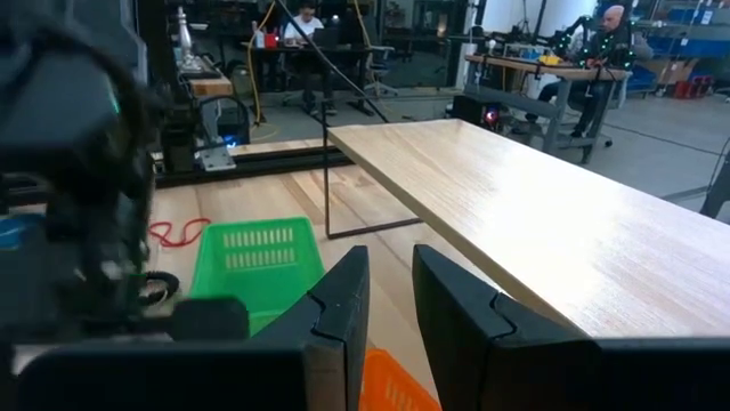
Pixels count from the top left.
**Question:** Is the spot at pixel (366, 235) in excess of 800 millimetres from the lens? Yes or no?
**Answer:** no

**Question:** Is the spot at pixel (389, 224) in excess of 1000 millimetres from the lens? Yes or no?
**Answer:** no

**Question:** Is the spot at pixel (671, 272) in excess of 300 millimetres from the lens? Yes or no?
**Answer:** no

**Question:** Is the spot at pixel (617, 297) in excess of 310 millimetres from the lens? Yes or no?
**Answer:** no

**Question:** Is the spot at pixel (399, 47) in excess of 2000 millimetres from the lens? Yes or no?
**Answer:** yes

